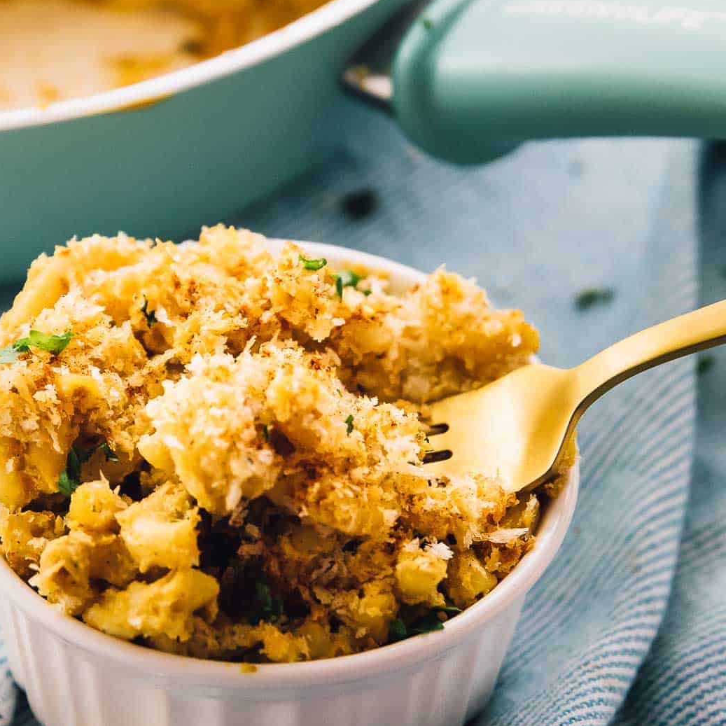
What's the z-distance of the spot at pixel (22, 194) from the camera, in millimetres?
405
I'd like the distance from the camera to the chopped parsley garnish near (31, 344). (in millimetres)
326
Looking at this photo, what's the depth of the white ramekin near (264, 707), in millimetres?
323
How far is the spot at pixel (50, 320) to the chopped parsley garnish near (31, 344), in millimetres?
7
